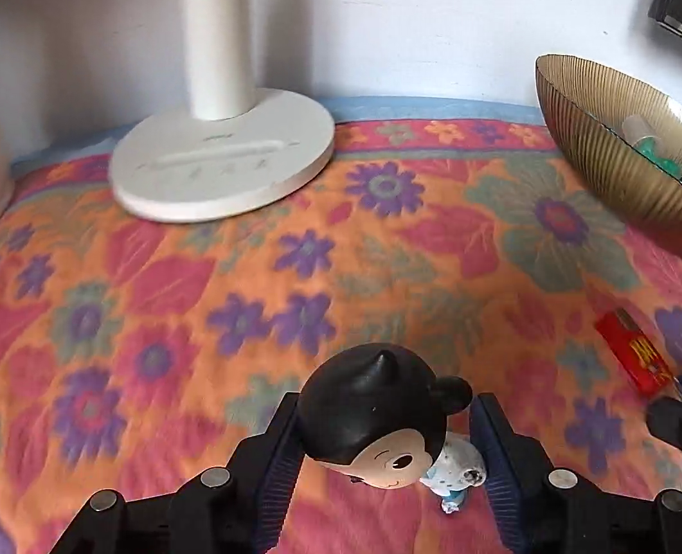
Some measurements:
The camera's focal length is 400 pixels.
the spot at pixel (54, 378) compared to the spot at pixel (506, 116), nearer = The spot at pixel (54, 378).
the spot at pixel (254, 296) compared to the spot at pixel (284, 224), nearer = The spot at pixel (254, 296).
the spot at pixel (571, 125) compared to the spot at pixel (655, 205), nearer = The spot at pixel (655, 205).
